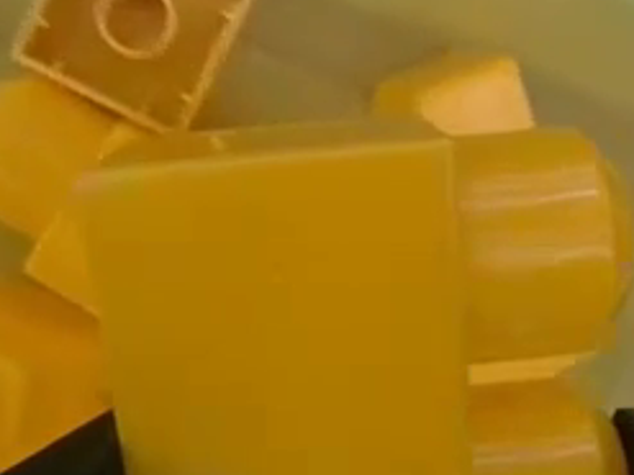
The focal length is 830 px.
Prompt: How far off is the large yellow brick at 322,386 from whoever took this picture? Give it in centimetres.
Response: 8.8 cm.

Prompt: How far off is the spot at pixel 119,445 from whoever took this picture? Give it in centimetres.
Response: 8.9 cm.

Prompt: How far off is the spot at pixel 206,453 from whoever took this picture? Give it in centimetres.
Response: 8.9 cm.

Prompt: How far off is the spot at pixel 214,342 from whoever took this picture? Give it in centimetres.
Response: 8.6 cm.

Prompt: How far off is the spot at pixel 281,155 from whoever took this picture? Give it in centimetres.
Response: 8.4 cm.

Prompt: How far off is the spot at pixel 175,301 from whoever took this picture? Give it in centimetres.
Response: 8.6 cm.

